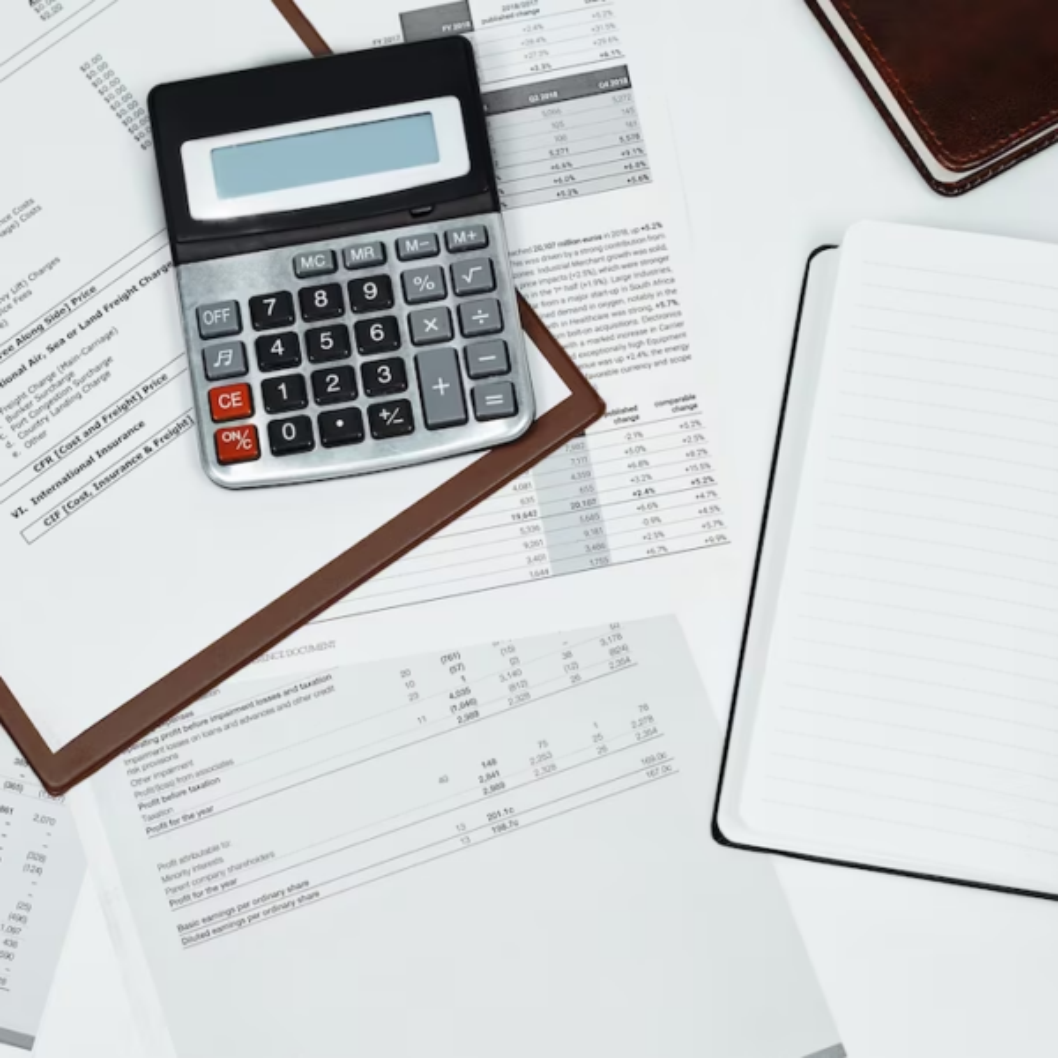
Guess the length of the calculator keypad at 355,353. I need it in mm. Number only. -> 114
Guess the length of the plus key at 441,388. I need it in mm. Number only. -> 27
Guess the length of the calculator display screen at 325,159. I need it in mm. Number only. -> 100
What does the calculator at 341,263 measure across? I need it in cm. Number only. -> 11.6
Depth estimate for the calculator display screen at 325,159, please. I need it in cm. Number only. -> 65.5
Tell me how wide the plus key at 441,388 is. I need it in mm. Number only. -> 14
